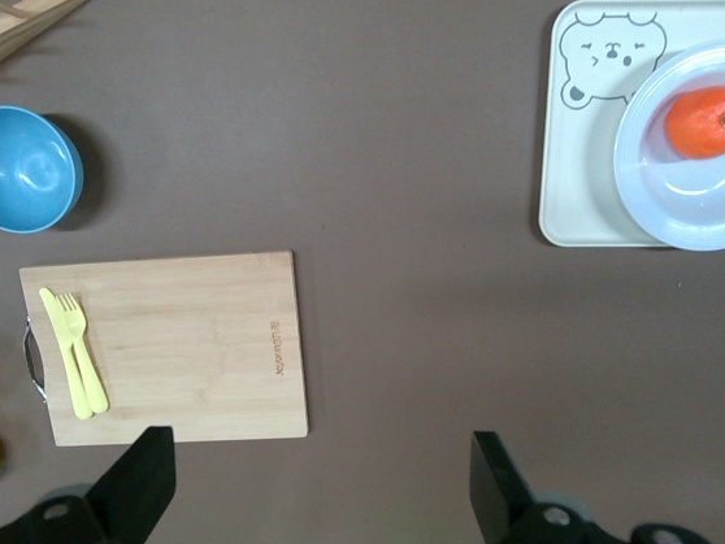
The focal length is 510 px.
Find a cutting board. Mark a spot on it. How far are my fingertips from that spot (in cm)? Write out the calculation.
Where the fingertips would meet: pixel (323, 459), depth ≈ 16.4 cm
Cutting board: pixel (192, 335), depth ≈ 61.3 cm
Forward = object depth − fingertip depth = 61.3 − 16.4 = 44.9 cm
Right of the fingertips ≈ -18.7 cm
Down from the fingertips ≈ 1.9 cm
Straight-line distance = √(forward² + right² + down²) = √(44.9² + (-18.7)² + 1.9²) = 48.7 cm
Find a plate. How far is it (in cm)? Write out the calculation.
Location: (693, 204)
Edge pixels: (689, 49), (689, 248)
Apparent size = 248 − 49 = 199 px
Real size ≈ 21.9 cm
Distance from the camera = focal length × real size ÷ apparent size = 510 × 21.9 ÷ 199 = 56.1 cm
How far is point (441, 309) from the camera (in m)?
0.613
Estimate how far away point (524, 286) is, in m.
0.605
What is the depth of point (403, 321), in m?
0.617
